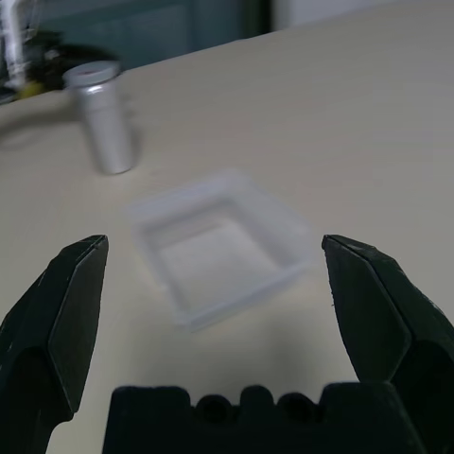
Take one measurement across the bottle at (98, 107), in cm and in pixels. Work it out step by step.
True size ≈ 11.8 cm
Edge pixels: (90, 62), (112, 174)
Size in the image = √((112 - 90)² + (174 - 62)²) = 114 px
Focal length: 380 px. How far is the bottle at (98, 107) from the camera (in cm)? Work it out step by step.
Depth = focal length · true size / size in the image = 380 · 11.8 / 114 = 39.3 cm
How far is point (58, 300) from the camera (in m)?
0.086
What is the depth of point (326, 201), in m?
0.315
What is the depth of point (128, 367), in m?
0.217
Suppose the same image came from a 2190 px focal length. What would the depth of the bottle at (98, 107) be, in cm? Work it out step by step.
Depth = focal length · true size / size in the image = 2190 · 11.8 / 114 = 226.7 cm
